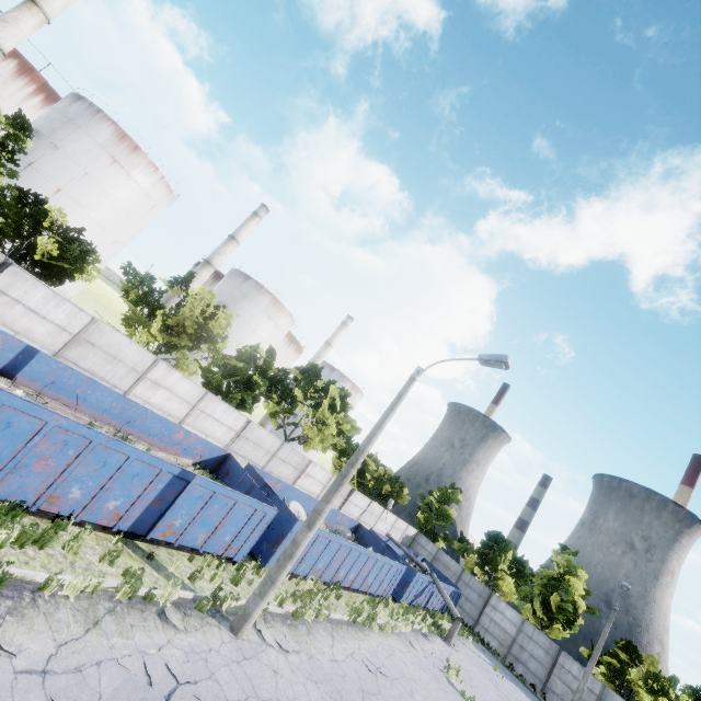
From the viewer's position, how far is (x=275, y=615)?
11.4 m

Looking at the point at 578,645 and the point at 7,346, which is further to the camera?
the point at 578,645

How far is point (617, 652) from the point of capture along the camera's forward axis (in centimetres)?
2872

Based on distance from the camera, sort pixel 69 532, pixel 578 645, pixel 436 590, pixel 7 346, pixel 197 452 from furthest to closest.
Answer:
pixel 578 645
pixel 436 590
pixel 197 452
pixel 7 346
pixel 69 532

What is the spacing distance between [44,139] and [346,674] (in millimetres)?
47275

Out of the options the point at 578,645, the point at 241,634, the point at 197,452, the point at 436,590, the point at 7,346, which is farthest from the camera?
the point at 578,645

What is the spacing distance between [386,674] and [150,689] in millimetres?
10229

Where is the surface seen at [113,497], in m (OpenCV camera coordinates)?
(-6.07, 3.77, 8.97)

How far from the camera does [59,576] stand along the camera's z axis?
22.7 feet

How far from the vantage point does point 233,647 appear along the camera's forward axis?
8734 millimetres

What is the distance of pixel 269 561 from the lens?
1341 cm

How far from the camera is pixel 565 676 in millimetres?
26578

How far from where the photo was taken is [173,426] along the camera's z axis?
546 inches

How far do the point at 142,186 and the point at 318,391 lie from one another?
30.8 meters

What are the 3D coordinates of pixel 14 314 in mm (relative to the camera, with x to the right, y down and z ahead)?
(-11337, -1202, 11836)

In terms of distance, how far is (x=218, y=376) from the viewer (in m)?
23.7

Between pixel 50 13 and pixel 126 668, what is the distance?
46.9 meters

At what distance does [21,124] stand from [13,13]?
2451 cm

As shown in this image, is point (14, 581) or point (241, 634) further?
point (241, 634)

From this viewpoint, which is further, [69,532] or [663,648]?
[663,648]

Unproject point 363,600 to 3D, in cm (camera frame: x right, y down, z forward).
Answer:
(63, 1246, 1745)

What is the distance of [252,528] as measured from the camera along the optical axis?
12.4 metres

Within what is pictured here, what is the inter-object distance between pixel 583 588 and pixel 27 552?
39620mm
